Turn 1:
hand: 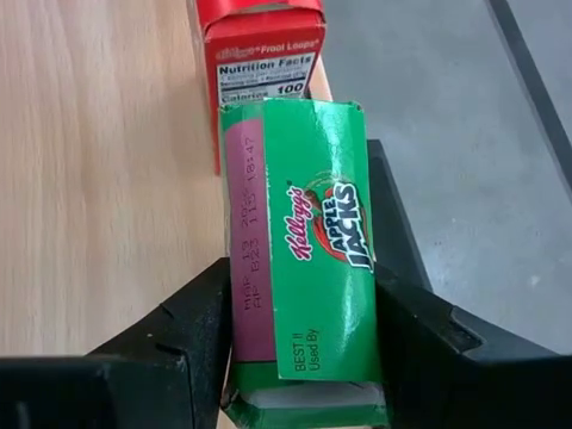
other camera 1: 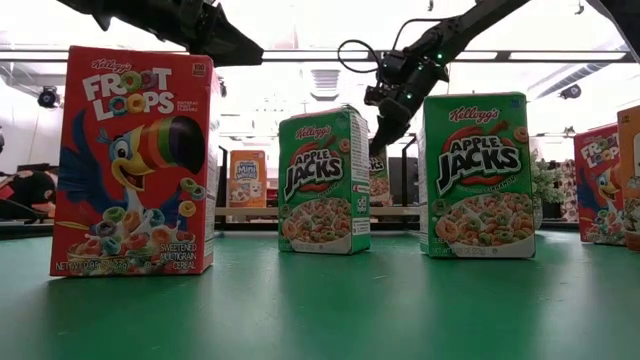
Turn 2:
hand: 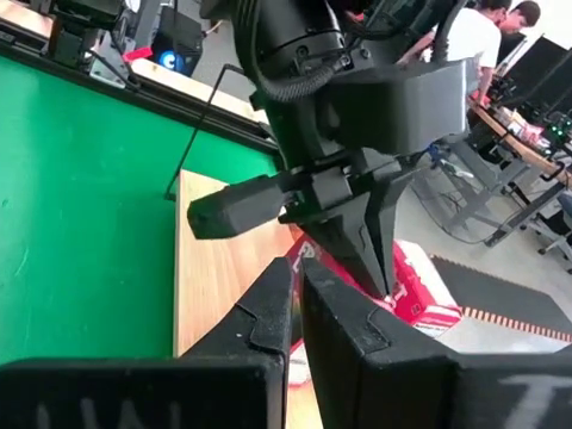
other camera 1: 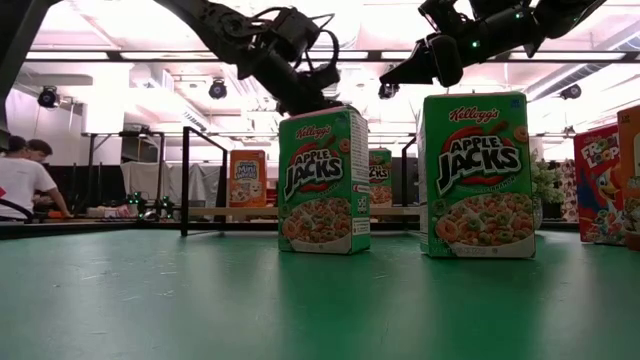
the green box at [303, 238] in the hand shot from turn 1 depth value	80mm
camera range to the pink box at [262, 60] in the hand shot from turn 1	135mm
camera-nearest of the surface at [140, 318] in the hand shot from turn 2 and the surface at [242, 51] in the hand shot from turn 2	the surface at [242, 51] in the hand shot from turn 2
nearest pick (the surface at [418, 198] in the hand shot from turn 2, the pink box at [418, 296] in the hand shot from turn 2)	the pink box at [418, 296] in the hand shot from turn 2
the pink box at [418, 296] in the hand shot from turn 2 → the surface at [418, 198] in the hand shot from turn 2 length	3361mm
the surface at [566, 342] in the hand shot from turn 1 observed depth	1154mm
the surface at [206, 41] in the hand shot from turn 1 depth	120mm
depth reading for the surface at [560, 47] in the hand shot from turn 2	3394mm
